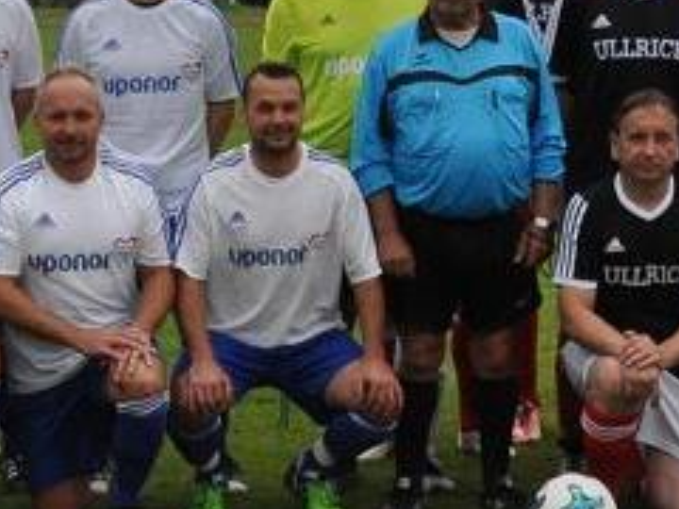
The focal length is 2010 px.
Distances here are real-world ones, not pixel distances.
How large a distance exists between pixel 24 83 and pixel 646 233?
2132 mm

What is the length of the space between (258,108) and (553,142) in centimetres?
92

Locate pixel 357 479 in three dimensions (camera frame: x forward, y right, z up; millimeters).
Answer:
(6713, 59, -746)

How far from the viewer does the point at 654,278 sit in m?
6.05

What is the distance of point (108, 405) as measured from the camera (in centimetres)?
603

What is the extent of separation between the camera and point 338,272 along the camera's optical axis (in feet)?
20.0

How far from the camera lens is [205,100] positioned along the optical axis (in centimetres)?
662

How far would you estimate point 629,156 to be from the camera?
19.7ft

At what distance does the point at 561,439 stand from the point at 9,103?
218cm

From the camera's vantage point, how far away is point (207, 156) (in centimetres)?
669

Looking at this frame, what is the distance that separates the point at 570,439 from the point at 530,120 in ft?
3.90

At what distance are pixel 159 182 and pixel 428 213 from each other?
3.18ft

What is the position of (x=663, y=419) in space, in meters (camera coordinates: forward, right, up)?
(6.17, 0.97, -0.50)

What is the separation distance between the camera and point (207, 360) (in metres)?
5.85

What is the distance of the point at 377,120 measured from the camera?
609cm

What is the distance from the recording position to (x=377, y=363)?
5930mm

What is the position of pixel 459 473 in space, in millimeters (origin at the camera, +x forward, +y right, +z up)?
(6855, 403, -739)

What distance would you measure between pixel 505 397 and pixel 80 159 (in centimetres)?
150
